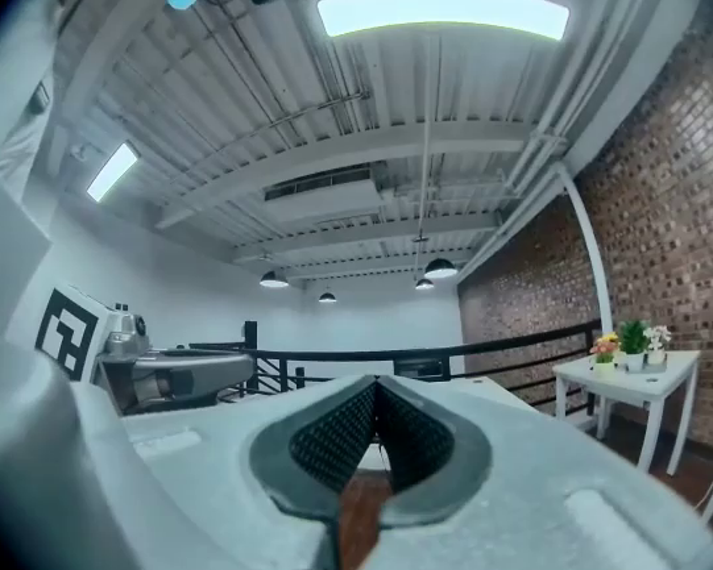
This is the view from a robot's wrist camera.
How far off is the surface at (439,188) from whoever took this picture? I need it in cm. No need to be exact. 209 cm
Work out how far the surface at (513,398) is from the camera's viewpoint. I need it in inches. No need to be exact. 29 in
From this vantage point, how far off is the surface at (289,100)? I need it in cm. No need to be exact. 128 cm
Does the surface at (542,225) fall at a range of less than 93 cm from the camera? no
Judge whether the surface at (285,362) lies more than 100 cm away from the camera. yes
